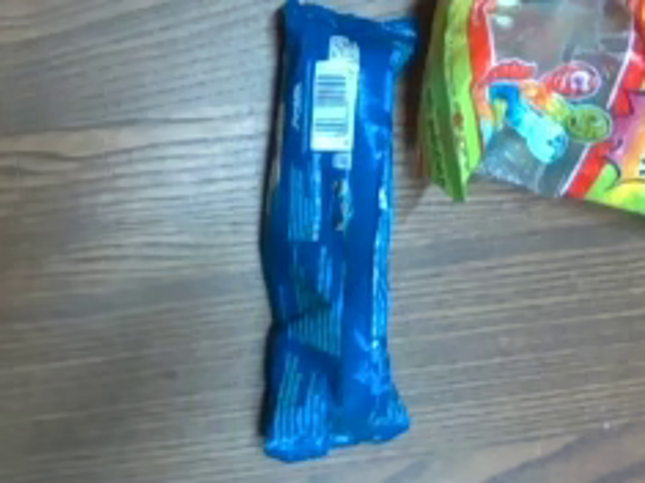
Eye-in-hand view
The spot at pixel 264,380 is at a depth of 0.396 meters.
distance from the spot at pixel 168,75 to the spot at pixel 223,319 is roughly 0.109 meters
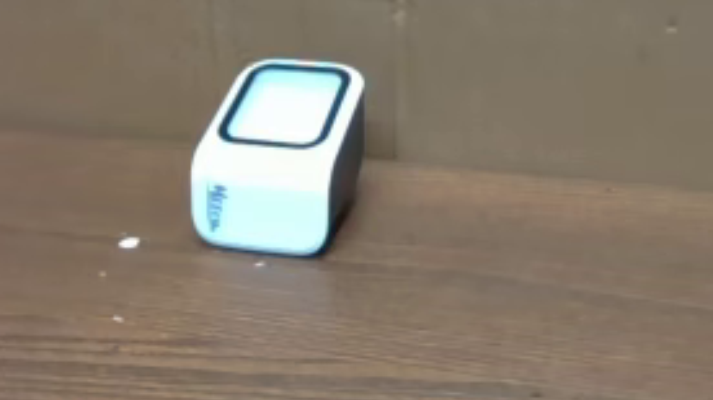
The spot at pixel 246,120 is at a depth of 0.538 meters.
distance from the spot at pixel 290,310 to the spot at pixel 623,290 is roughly 0.192 meters
